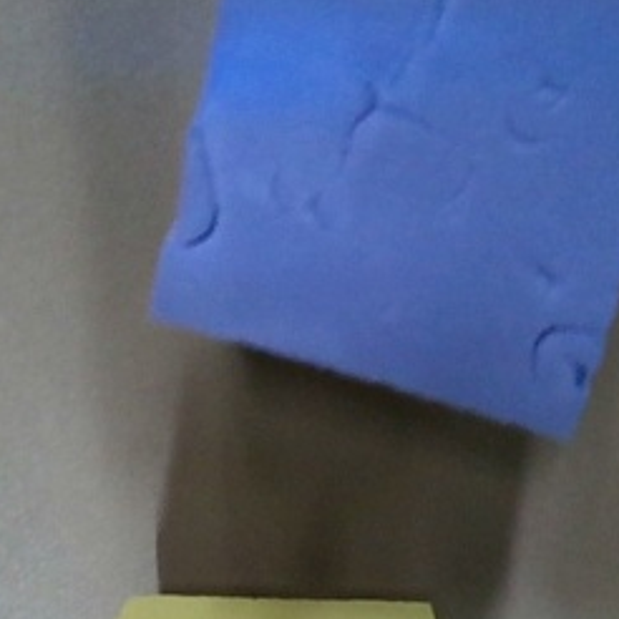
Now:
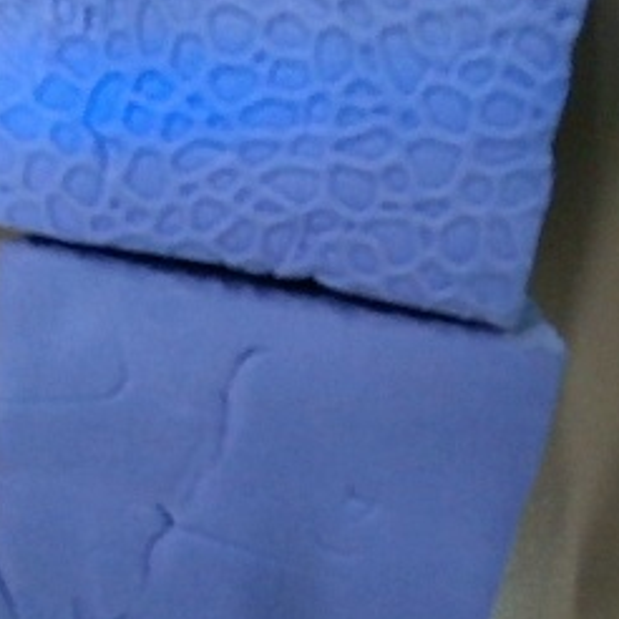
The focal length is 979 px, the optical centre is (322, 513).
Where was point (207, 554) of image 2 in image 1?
[405, 137]
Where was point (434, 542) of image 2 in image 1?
[611, 136]
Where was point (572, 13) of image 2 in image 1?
out of view
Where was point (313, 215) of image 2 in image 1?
out of view
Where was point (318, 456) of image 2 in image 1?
[521, 42]
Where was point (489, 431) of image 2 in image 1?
out of view
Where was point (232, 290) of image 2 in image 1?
out of view
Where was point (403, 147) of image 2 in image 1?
out of view
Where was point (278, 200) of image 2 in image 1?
out of view
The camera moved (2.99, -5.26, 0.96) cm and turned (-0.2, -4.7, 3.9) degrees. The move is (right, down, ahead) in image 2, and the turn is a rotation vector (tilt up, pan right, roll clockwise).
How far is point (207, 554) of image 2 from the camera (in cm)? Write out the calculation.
Match in image 1: (405, 137)
Lens distortion: small
With the camera's turn undone = (405, 137) rotated by (0.2, 4.7, -3.9) degrees = (460, 122)
Parallax in y = 122 - 554 = -432 px
Pixels from centre = 122 - 513 = -391 px
Depth = (focal length × move down - pixels from centre × move ahead) / parallax = (979 × (-5.26) - (-391) × 0.96) / (-432) = (-5149.54 - (-375.36)) / (-432) = -4774.18 / (-432) = 11.1 cm
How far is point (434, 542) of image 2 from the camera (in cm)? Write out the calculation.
Match in image 1: (611, 136)
Lens distortion: small
With the camera's turn undone = (611, 136) rotated by (0.2, 4.7, -3.9) degrees = (674, 100)
Parallax in y = 100 - 542 = -442 px
Pixels from centre = 100 - 513 = -413 px
Depth = (focal length × move down - pixels from centre × move ahead) / parallax = (979 × (-5.26) - (-413) × 0.96) / (-442) = (-5149.54 - (-396.48)) / (-442) = -4753.06 / (-442) = 10.8 cm
